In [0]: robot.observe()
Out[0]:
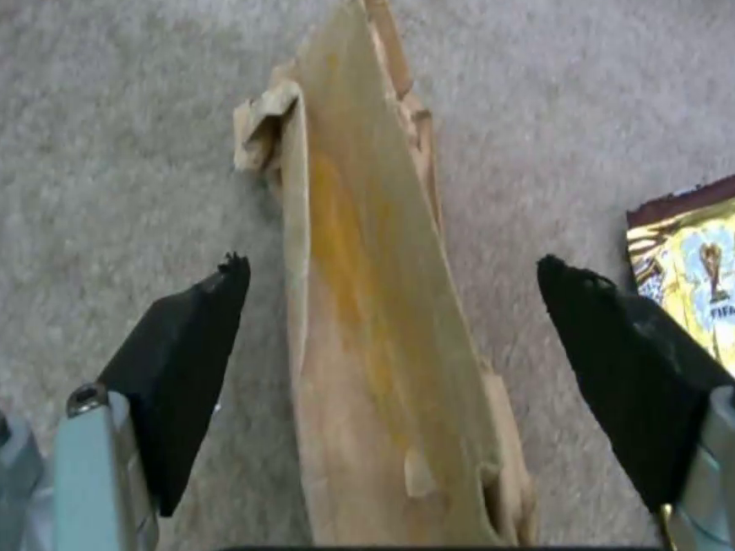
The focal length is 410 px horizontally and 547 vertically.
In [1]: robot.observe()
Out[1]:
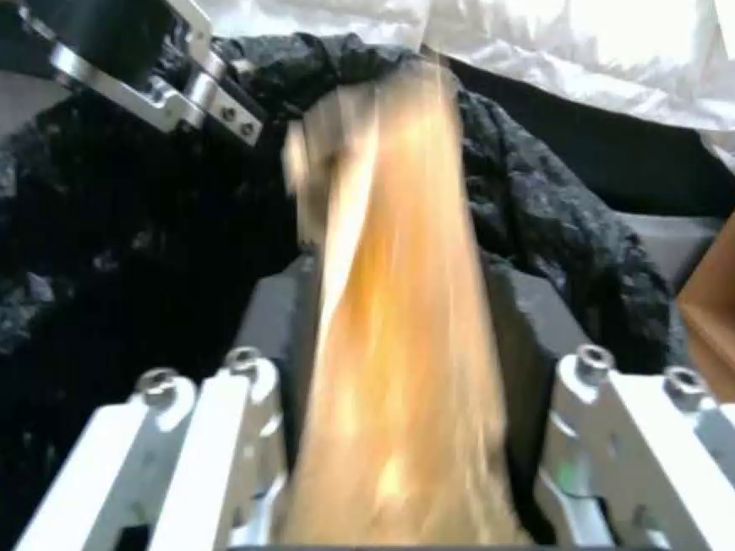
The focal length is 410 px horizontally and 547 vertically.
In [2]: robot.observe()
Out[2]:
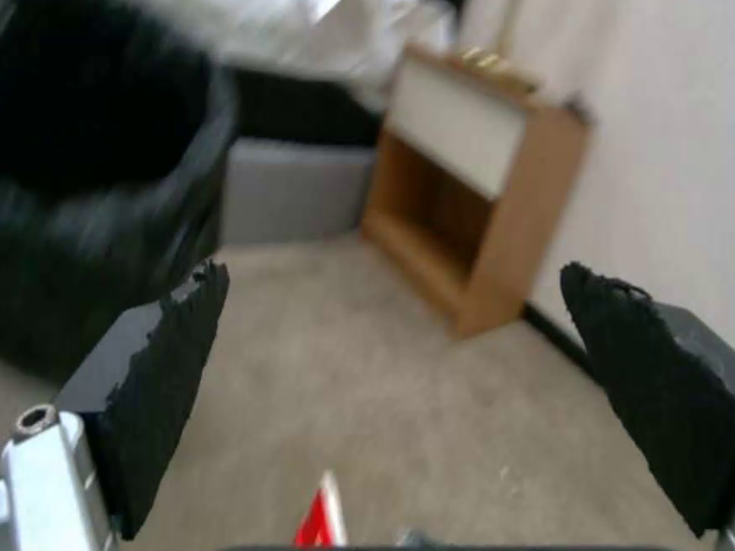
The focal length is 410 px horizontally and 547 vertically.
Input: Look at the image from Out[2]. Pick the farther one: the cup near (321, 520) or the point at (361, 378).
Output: point at (361, 378)
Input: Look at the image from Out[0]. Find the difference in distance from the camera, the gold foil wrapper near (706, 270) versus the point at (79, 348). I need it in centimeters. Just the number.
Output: 3.2
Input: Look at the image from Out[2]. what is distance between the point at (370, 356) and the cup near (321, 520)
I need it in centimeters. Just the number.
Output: 38.2
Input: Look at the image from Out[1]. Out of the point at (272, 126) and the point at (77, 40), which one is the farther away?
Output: point at (272, 126)
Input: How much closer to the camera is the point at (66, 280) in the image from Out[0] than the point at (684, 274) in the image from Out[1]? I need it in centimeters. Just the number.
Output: 72.7
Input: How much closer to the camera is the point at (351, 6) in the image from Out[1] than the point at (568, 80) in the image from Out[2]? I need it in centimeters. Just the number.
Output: 60.1
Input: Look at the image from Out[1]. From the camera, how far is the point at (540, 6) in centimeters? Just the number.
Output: 54.1
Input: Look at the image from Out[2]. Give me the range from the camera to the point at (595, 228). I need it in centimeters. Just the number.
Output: 104.3
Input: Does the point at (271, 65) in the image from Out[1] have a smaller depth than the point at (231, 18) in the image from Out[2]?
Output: yes
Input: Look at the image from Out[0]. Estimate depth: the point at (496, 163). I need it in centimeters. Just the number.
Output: 20.0
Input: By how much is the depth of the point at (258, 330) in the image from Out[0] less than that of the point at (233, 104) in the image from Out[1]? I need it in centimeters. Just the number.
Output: 2.6
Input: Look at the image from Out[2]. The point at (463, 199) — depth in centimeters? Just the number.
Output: 124.6
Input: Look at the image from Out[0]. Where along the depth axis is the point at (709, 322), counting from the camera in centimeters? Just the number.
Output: 17.6
